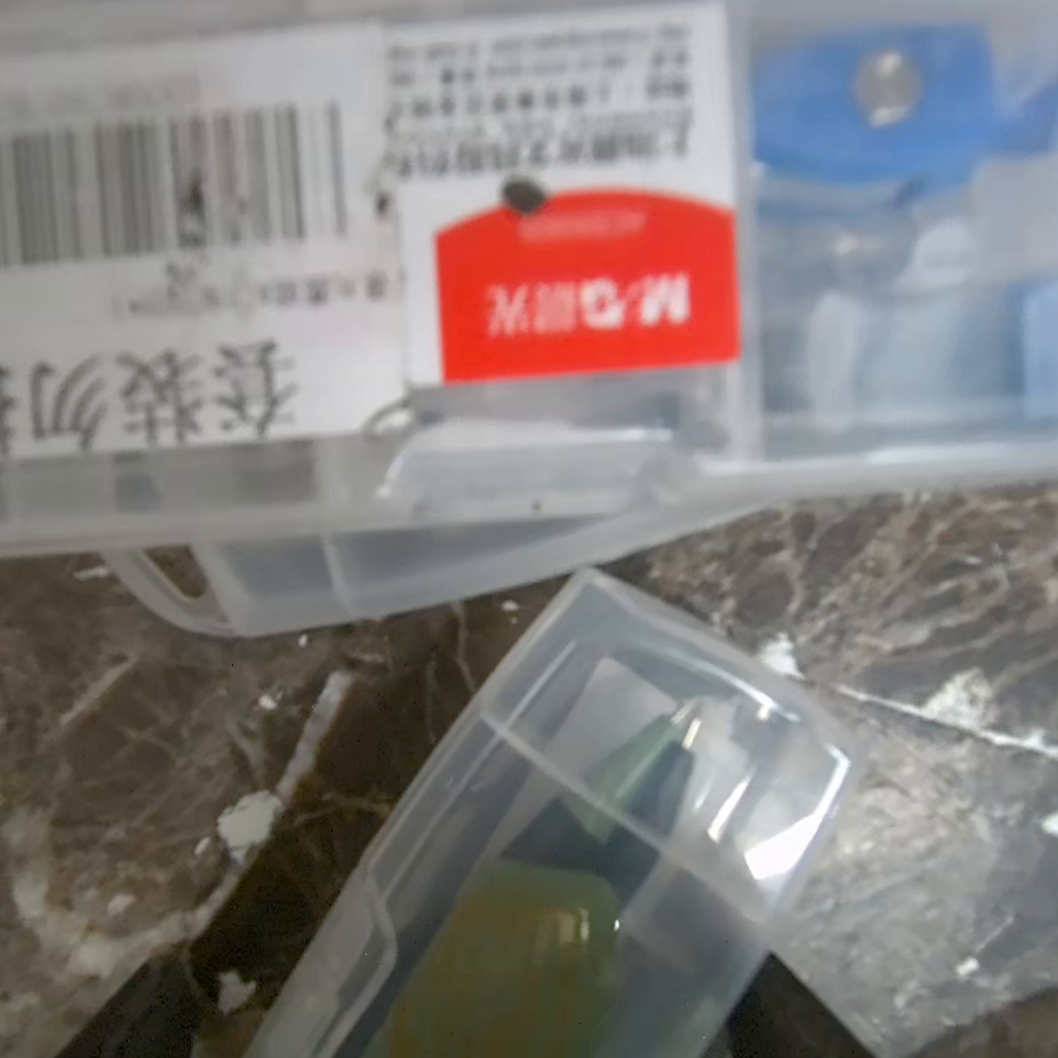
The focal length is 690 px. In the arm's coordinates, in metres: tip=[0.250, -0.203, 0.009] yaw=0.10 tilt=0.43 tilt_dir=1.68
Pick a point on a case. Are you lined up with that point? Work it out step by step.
Case: pixel (623, 759)
Where the gripper would land: (455, 993)
Gap right in the picture ~ 0.023 m
Gap up in the picture ~ 0.031 m
Picture right, in the arm's axes = (cos(yaw), sin(yaw)) = (cos(0.10), sin(0.10)) = (0.995, 0.100)
Picture up, in the arm's axes = (-sin(yaw), cos(yaw)) = (-0.100, 0.995)
Move = gap right * picture right + gap up * picture up = 0.023 * (0.995, 0.100) + 0.031 * (-0.100, 0.995) = (0.020, 0.033) m
New position = tip + move = (0.250, -0.203) + (0.020, 0.033) = (0.270, -0.170) m
Distance to move = sqrt(0.020**2 + 0.033**2) = 0.039 m
Lined up (within 0.02 m)? 0.039 >= 0.02, so no
